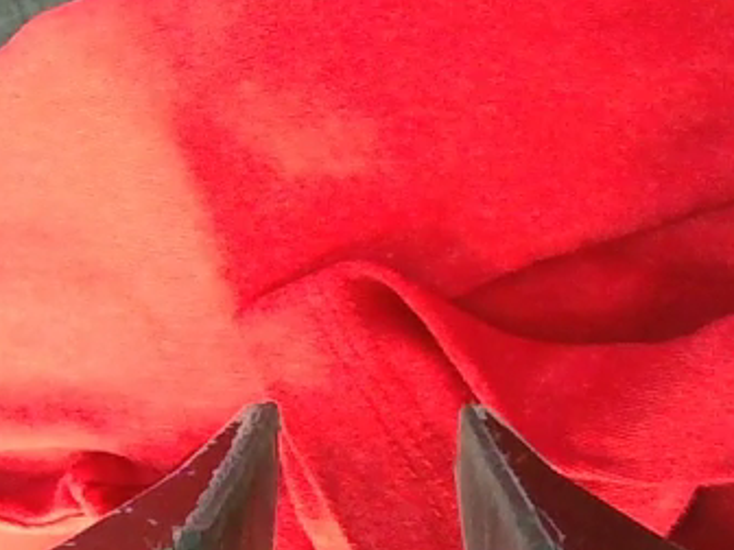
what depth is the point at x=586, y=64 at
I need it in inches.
6.0 inches.
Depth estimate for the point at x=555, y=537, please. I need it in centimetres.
8.6 centimetres.
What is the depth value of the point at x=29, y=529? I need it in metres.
0.211 metres.
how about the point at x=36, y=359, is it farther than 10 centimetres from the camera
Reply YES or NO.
YES.
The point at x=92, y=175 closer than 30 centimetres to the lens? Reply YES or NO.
YES.
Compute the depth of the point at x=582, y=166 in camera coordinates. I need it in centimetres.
15.7 centimetres.
